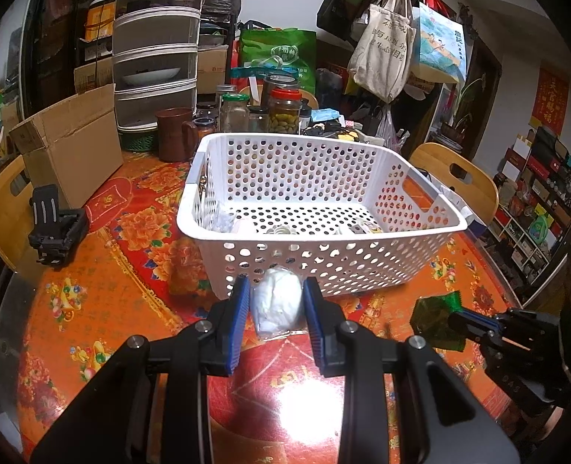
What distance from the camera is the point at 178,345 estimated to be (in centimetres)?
6.5

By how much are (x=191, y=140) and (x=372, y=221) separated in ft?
1.324

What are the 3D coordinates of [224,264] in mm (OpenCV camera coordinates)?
(-47, 25, 173)

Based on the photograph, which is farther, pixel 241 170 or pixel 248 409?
pixel 241 170

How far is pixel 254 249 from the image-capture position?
0.529 ft

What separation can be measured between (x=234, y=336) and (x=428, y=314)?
0.648 feet

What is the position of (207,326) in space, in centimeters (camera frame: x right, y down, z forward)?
(-2.9, 3.6, 7.7)

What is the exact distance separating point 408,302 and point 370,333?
0.250 metres

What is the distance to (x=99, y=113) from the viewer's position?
285 millimetres

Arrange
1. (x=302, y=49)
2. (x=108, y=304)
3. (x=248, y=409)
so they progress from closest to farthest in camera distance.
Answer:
(x=248, y=409) → (x=108, y=304) → (x=302, y=49)

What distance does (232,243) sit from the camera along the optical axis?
157 mm

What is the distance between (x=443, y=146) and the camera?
25.91 inches

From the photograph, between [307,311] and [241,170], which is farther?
[241,170]

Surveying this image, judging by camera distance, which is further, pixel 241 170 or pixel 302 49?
pixel 302 49

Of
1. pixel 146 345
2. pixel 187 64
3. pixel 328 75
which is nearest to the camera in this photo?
pixel 146 345

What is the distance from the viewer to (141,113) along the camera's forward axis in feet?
1.387

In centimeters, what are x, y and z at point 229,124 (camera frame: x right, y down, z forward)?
(-12.1, -23.7, 45.5)

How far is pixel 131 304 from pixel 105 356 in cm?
7.3

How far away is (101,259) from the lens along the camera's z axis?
0.795 feet

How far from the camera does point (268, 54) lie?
0.812 m

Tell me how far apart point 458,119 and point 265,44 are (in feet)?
6.563

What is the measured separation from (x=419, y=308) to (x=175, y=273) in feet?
0.916

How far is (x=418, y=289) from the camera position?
0.290m
